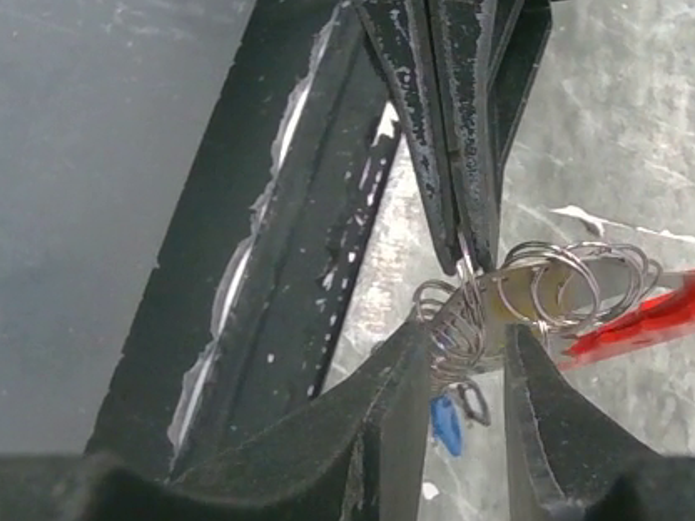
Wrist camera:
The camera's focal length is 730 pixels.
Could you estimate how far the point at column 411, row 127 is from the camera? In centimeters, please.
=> 14.8 cm
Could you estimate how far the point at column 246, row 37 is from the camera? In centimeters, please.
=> 49.5 cm
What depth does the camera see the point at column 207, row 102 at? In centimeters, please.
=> 48.7 cm
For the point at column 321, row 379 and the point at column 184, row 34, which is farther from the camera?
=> the point at column 184, row 34
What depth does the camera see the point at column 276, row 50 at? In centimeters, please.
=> 48.7 cm
